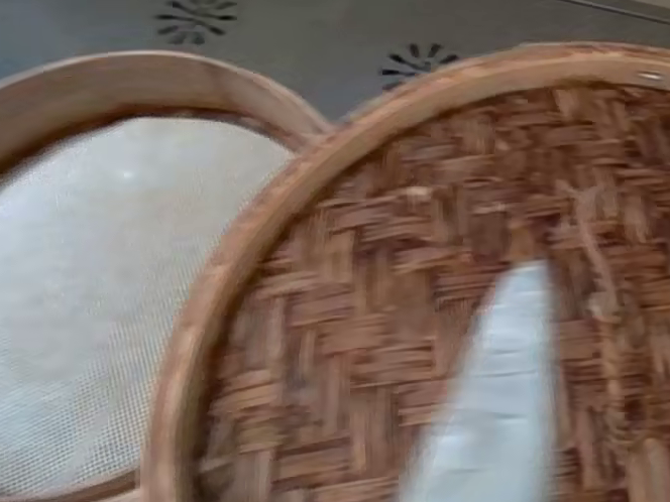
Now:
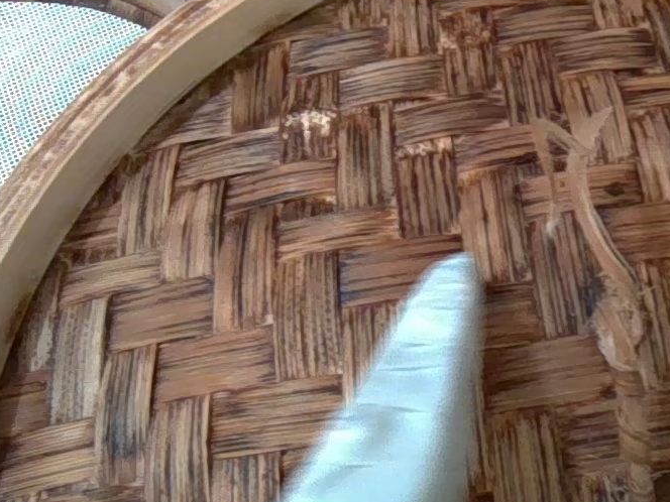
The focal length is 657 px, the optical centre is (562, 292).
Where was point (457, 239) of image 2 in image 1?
[508, 263]
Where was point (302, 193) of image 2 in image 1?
[409, 235]
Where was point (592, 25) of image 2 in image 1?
[597, 137]
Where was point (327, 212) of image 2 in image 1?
[425, 246]
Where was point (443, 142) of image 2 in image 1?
[499, 206]
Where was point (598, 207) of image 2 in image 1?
[598, 245]
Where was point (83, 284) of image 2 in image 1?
[269, 288]
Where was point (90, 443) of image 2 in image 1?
[274, 380]
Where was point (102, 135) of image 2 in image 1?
[290, 198]
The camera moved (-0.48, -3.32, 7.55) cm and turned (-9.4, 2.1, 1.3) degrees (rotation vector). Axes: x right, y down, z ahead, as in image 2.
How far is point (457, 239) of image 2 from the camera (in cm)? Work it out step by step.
Match in image 1: (508, 263)
Lens distortion: small
Corrected for the turn = (508, 263) rotated by (9.4, -2.1, -1.3) degrees = (480, 154)
Disparity in y = 154 − 239 = -85 px
Pixels from centre = 154 − 292 = -138 px
Depth = (focal length × move down − pixels from centre × move ahead) ÷ disparity = (657 × (-3.32) − (-138) × 7.55) ÷ (-85) = (-2181.24 − (-1041.9)) ÷ (-85) = -1139.34 ÷ (-85) = 13.4 cm
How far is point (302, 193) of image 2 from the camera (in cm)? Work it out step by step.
Match in image 1: (409, 235)
Lens distortion: small
Corrected for the turn = (409, 235) rotated by (9.4, -2.1, -1.3) degrees = (376, 127)
Disparity in x = 376 − 302 = 74 px
Pixels from centre = 376 − 562 = -186 px
Depth = (focal length × move right − pixels from centre × move ahead) ÷ disparity = (657 × (-0.48) − (-186) × 7.55) ÷ 74 = (-315.36 − (-1404.3)) ÷ 74 = 1088.94 ÷ 74 = 14.7 cm
